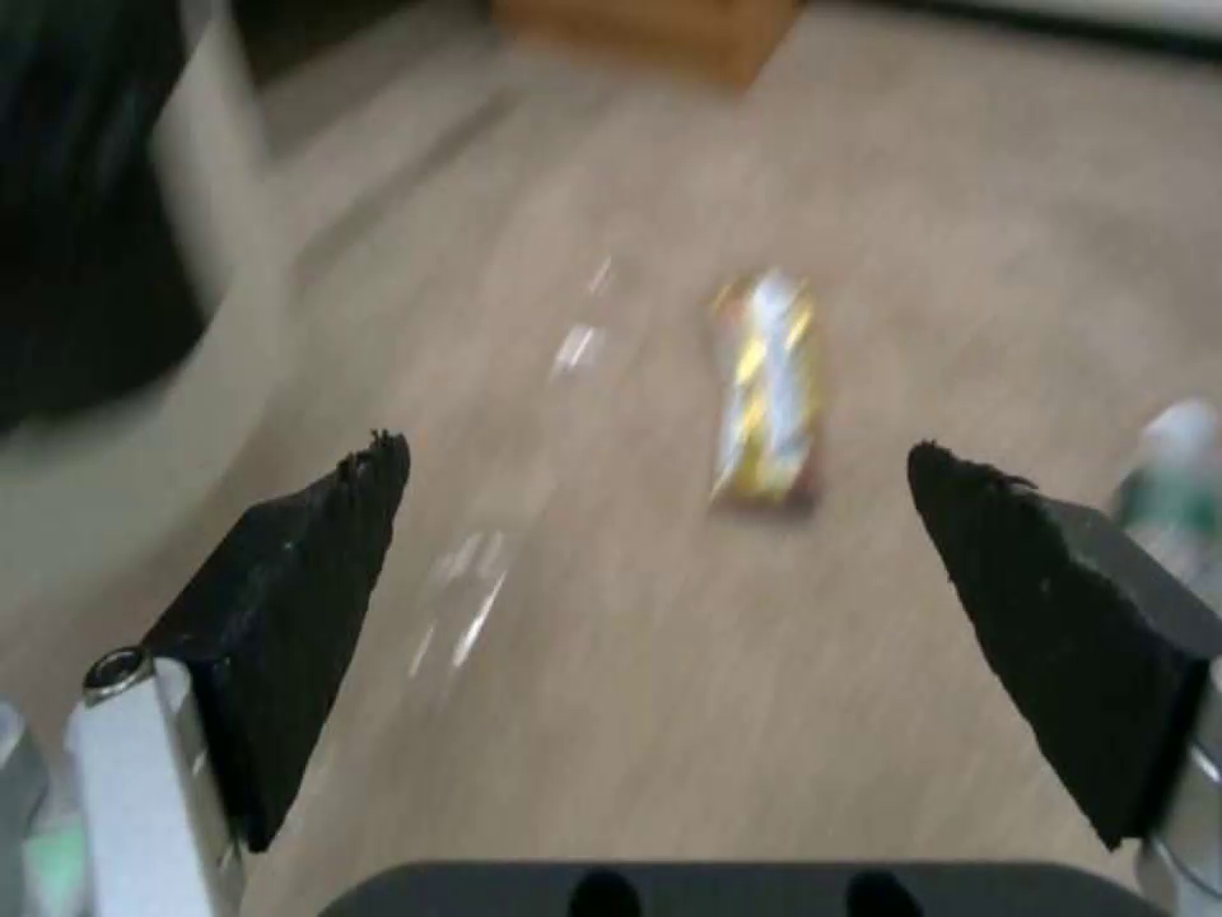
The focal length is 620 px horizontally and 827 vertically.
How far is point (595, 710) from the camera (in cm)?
35.7
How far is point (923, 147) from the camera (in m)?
0.71
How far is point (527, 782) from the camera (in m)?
0.34
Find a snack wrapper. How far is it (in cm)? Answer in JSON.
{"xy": [768, 387], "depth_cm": 50.0}
